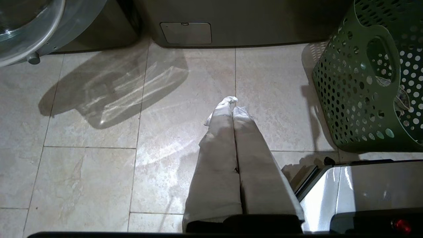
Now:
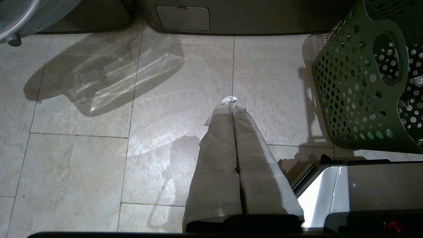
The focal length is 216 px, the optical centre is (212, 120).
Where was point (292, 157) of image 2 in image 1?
[297, 162]
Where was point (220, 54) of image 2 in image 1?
[222, 65]
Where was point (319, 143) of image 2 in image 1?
[323, 148]
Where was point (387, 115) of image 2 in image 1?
[386, 115]
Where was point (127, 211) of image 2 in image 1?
[136, 220]
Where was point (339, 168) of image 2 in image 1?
[342, 169]
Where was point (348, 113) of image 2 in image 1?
[349, 116]
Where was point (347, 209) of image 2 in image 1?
[353, 209]
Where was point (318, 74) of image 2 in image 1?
[318, 80]
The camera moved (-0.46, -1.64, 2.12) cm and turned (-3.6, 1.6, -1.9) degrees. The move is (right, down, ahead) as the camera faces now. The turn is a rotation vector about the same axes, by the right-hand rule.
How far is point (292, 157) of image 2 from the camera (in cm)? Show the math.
Same point in image 1: (297, 162)
Lens distortion: small
Corrected for the turn = (297, 162) rotated by (3.6, -1.6, 1.9) degrees = (288, 150)
Shift in y = 150 - 157 = -7 px, too small to triangulate
Depth: about 68.7 cm
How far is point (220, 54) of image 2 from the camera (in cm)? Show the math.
Same point in image 1: (222, 65)
Lens distortion: small
Corrected for the turn = (222, 65) rotated by (3.6, -1.6, 1.9) degrees = (218, 51)
Shift in y = 51 - 54 = -3 px, too small to triangulate
Depth: about 75.9 cm
